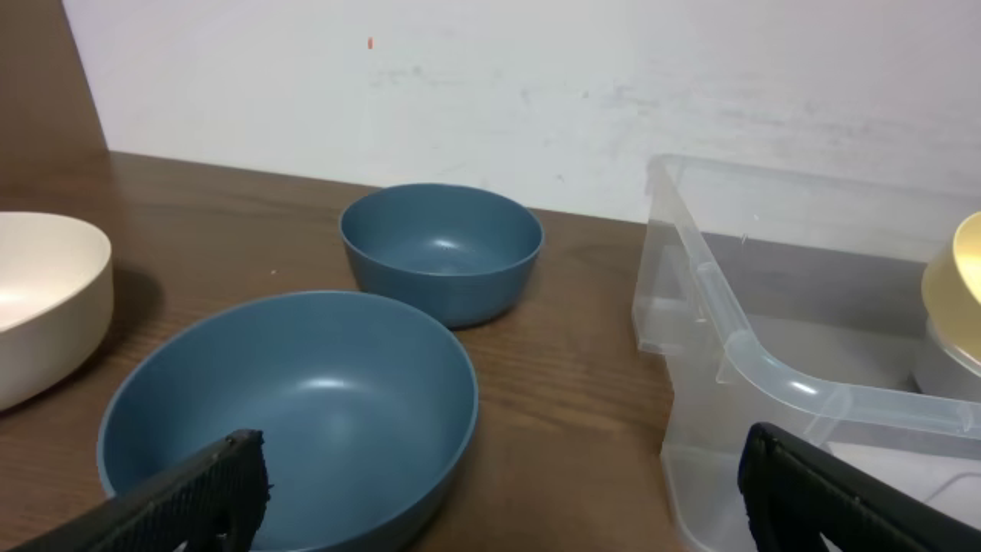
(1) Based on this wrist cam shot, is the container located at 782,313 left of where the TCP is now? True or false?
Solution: False.
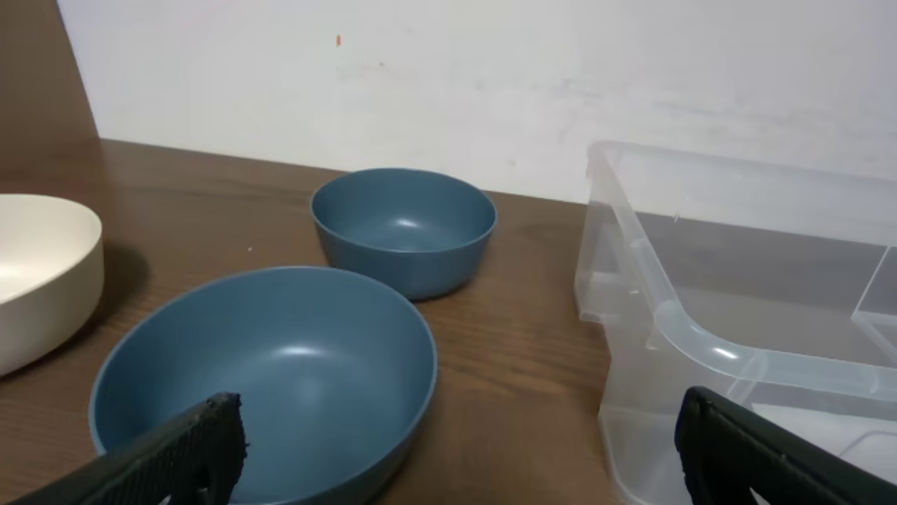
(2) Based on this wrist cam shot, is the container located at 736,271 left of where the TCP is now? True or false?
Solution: False.
